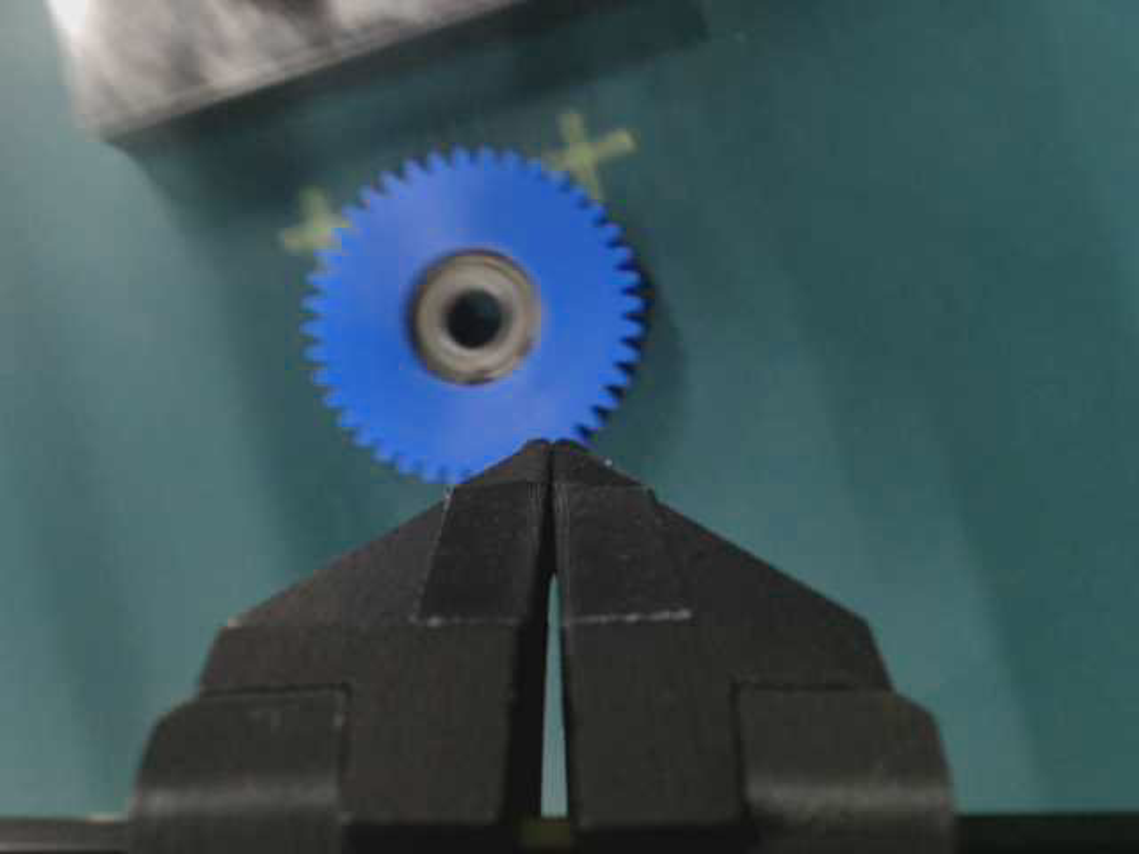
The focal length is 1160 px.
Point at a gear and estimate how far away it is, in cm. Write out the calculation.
Position in the image: (374, 338)
Opposite edges: (310, 362), (635, 256)
Size in pixels = sqrt((635 - 310)^2 + (362 - 256)^2) = 342 px
True size ≈ 8.6 cm
Depth = focal length * true size / size in pixels = 1160 * 8.6 / 342 = 29.2 cm
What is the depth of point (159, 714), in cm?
31.2
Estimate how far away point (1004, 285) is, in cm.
29.2
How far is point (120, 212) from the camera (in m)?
0.314
